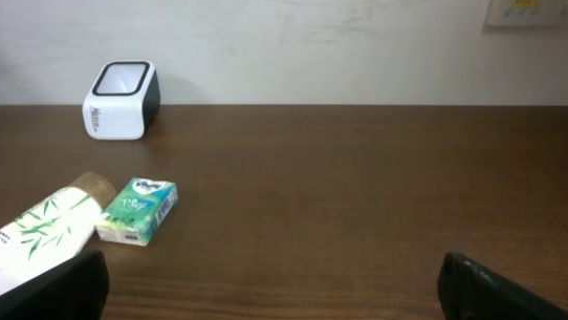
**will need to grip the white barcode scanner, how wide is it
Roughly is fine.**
about 11 centimeters

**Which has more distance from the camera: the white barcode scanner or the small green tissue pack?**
the white barcode scanner

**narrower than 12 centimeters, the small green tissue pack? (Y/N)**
Y

